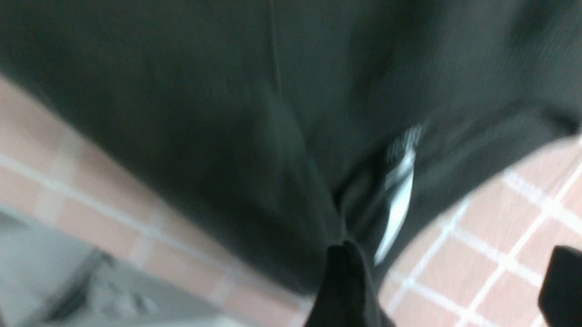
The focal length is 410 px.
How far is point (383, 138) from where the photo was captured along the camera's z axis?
0.190 metres

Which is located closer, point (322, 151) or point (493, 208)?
point (322, 151)

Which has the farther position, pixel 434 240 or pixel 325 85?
pixel 434 240

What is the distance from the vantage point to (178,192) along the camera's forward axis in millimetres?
194

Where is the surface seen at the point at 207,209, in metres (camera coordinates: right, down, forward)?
(-0.044, 0.018, 0.197)

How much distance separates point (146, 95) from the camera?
176mm

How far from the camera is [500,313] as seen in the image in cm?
26.5

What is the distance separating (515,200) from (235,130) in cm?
16.7

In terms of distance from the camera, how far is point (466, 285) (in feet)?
0.832

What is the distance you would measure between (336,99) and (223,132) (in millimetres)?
52

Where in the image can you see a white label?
[400,190]

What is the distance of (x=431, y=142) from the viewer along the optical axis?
19.1 centimetres

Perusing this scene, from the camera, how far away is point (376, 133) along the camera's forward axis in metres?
0.189

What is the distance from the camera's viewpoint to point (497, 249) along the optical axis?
24.9cm

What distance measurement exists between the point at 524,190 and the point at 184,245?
7.59 inches

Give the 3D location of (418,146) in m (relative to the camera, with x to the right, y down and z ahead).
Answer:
(0.055, -0.011, 0.190)

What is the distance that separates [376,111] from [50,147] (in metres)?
0.150
